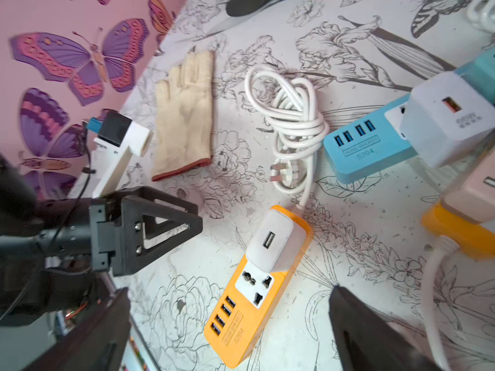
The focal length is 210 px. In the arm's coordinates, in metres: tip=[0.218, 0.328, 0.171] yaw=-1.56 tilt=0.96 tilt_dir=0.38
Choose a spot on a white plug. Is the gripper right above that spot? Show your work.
White plug: pixel (450, 117)
Going straight down, the gripper lands at: (299, 289)
Error right in the picture: about 0.131 m
Error up in the picture: about 0.107 m
Picture right, in the arm's axes = (cos(yaw), sin(yaw)) = (cos(-1.56), sin(-1.56)) = (0.011, -1.000)
Picture up, in the arm's axes = (-sin(yaw), cos(yaw)) = (1.000, 0.011)
Move = error right * picture right + error up * picture up = 0.131 * (0.011, -1.000) + 0.107 * (1.000, 0.011) = (0.108, -0.130) m
Goal = tip + move = (0.218, 0.328) + (0.108, -0.130) = (0.326, 0.198) m
Length of the move = sqrt(0.108^2 + (-0.130)^2) = 0.169 m
Lined up (within 0.02 m)? 0.169 >= 0.02, so no
